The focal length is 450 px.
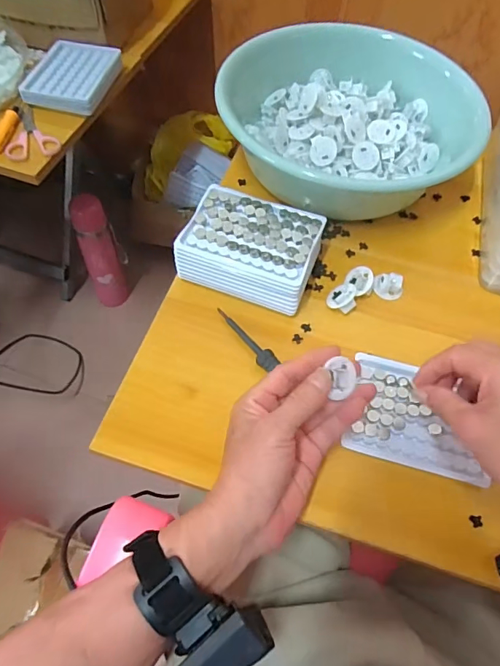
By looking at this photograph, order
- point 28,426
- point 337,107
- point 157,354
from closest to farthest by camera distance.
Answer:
point 157,354
point 337,107
point 28,426

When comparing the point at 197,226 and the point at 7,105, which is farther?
the point at 7,105

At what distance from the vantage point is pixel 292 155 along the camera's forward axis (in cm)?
51.8

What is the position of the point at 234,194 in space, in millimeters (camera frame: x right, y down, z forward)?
(-16, -140, 460)

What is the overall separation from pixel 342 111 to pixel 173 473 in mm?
439

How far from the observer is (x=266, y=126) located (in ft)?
1.789

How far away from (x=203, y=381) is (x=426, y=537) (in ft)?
0.760

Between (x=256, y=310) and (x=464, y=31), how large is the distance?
619 millimetres

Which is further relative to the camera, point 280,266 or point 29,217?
point 29,217

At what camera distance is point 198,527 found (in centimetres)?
29.1

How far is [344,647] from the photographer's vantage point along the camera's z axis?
13.29 inches

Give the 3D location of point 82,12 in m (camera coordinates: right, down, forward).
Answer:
(-0.209, -0.400, 0.566)

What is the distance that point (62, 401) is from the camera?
0.872 m

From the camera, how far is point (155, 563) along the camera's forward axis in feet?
0.946

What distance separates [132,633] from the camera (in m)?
0.272

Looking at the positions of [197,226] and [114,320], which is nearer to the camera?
[197,226]

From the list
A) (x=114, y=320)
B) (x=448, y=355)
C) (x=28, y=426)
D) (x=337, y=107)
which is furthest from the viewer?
(x=114, y=320)

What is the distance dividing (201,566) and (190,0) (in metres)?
0.801

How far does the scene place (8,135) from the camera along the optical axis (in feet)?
1.776

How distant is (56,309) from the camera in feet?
3.077

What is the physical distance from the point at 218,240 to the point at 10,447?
2.039ft

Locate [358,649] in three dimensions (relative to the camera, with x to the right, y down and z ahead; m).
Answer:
(0.081, 0.235, 0.337)

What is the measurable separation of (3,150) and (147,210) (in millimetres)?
456
